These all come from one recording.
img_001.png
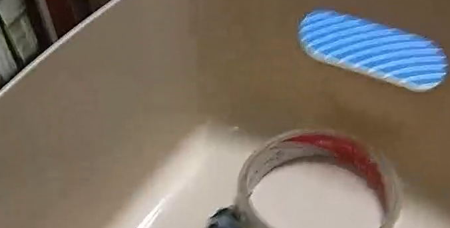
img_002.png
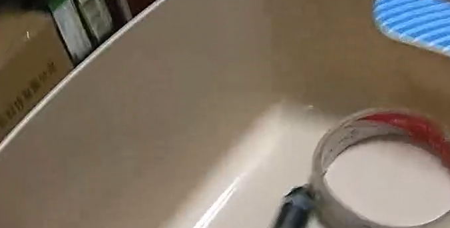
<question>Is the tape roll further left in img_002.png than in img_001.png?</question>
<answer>no</answer>
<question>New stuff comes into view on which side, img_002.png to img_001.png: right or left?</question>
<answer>right</answer>
